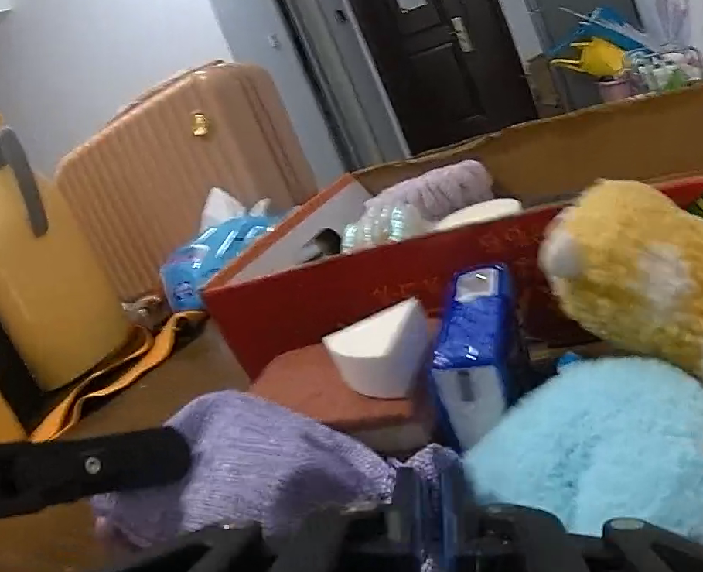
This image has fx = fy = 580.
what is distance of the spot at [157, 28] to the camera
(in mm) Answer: Its depth is about 2773 millimetres.
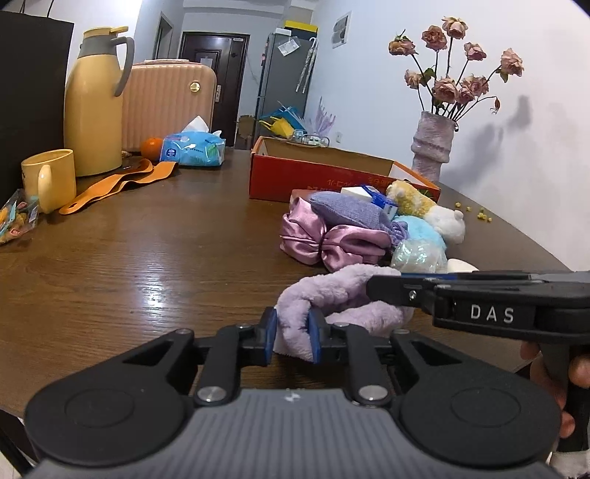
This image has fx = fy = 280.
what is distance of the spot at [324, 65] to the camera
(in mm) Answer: Its depth is about 2387 millimetres.
